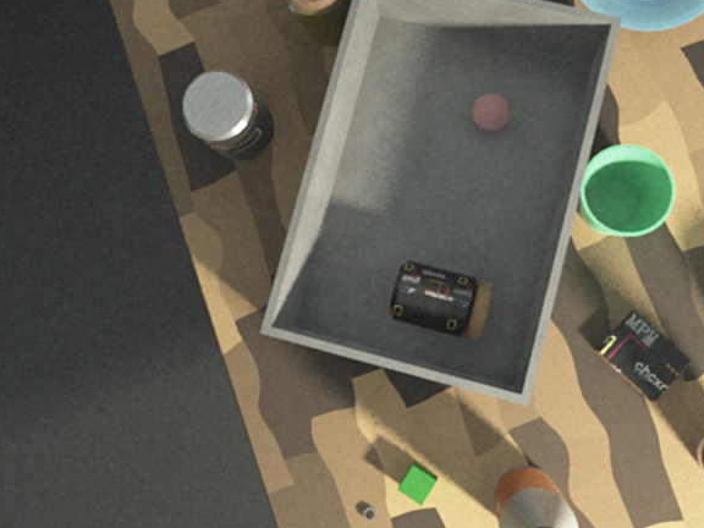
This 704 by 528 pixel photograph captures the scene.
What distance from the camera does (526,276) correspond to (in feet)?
2.915

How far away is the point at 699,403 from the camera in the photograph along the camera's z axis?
2.819 feet

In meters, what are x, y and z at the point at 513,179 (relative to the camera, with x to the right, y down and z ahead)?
(0.177, -0.093, 0.898)

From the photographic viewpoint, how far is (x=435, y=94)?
916mm

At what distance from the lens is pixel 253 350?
3.027 ft

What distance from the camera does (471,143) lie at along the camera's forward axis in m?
0.907

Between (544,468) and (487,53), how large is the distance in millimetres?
453

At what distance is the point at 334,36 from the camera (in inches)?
35.56

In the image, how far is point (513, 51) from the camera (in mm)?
909

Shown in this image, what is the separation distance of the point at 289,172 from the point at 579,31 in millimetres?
347

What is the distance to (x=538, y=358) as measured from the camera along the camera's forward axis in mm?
766

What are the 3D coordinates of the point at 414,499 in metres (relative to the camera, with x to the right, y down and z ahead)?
(0.065, 0.239, 0.859)

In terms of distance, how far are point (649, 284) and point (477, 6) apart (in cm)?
34.3

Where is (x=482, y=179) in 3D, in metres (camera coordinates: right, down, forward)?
(0.143, -0.093, 0.903)

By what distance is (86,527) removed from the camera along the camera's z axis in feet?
5.151
